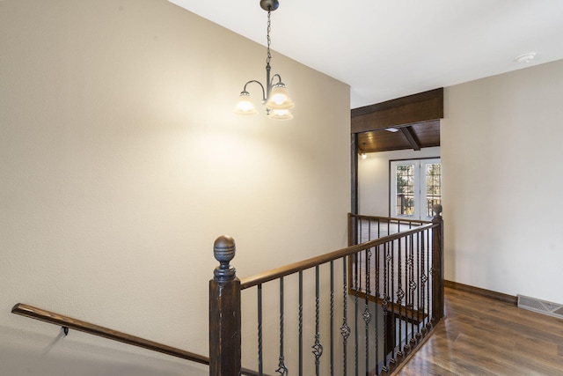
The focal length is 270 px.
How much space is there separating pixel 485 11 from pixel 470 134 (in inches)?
64.1

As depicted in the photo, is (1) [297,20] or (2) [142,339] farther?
(1) [297,20]

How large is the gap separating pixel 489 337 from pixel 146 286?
2.81 metres

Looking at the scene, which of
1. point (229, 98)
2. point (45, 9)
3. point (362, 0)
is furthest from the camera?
point (229, 98)

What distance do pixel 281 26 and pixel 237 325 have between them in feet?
7.19

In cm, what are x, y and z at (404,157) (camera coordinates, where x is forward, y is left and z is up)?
(784, -356, 89)

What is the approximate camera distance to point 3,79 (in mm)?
1368

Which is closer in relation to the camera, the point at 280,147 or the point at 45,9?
the point at 45,9

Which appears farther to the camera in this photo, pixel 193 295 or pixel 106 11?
pixel 193 295

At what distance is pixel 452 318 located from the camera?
8.72 ft

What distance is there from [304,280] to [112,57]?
2461mm

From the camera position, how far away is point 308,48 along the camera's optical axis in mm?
2561

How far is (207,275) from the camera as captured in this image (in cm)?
212

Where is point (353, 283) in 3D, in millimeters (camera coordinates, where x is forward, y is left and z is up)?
(3555, -943, -1261)

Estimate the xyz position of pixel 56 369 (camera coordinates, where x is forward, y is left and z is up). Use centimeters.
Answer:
(148, 123, -100)

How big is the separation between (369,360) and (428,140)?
5281mm

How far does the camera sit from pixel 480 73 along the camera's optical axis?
10.1 feet

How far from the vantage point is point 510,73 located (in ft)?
9.83

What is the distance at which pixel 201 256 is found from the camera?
6.84ft

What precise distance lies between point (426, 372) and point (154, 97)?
8.89 ft

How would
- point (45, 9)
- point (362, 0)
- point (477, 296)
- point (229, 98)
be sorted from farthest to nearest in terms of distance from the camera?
1. point (477, 296)
2. point (229, 98)
3. point (362, 0)
4. point (45, 9)

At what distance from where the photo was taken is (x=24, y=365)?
4.58 ft

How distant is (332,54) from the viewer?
266cm
